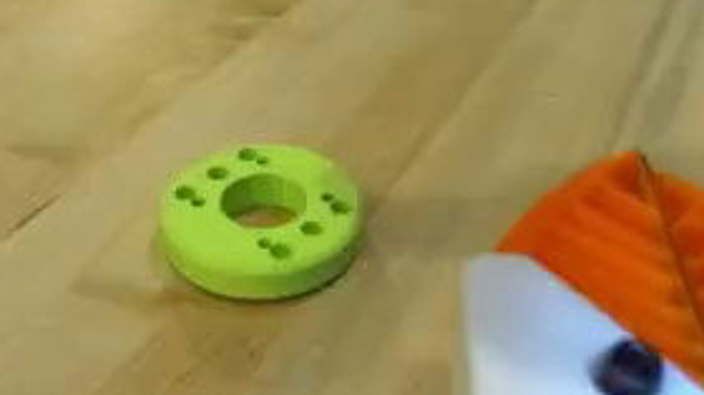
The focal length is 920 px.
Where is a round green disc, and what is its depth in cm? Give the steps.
Pixel: (262, 202)
Endpoints: (159, 221), (360, 221)
Apparent span = 360 - 159 = 201 px
Actual span ≈ 8.5 cm
Depth = focal length · actual span / apparent span = 920 · 8.5 / 201 = 38.9 cm
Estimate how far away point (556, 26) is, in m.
0.594
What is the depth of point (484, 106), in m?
0.511
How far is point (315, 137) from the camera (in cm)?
47.6
